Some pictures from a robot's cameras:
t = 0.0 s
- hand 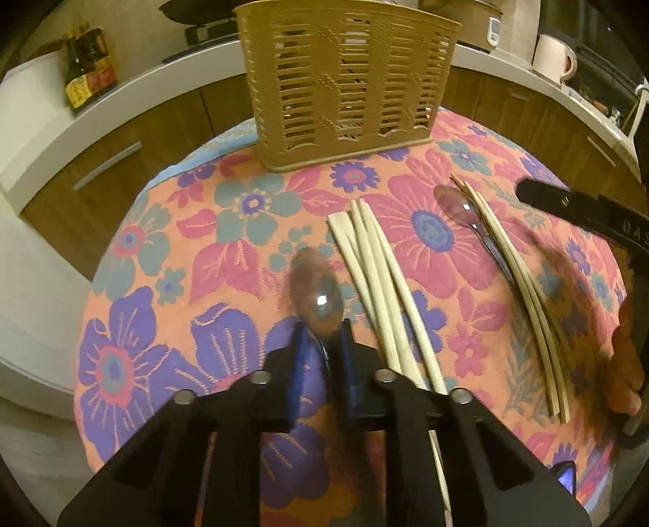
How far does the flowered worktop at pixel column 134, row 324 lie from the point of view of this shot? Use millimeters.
Roughly 130 mm
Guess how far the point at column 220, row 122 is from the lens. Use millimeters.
Roughly 300 mm
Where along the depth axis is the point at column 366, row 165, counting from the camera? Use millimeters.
Roughly 205 mm
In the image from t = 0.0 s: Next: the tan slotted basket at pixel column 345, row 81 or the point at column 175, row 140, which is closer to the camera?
The tan slotted basket at pixel column 345, row 81
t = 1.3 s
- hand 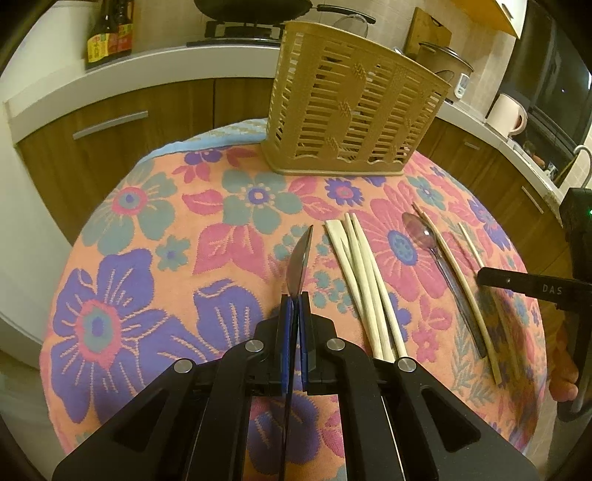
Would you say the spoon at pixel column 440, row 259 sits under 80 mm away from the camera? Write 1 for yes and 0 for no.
0
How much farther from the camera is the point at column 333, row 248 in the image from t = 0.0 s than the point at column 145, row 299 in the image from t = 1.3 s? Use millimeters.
43 mm
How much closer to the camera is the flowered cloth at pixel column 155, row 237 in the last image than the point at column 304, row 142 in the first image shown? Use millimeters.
43 mm
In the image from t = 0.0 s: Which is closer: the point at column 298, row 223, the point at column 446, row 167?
The point at column 298, row 223
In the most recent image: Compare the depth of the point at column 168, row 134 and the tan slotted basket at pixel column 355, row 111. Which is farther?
The point at column 168, row 134
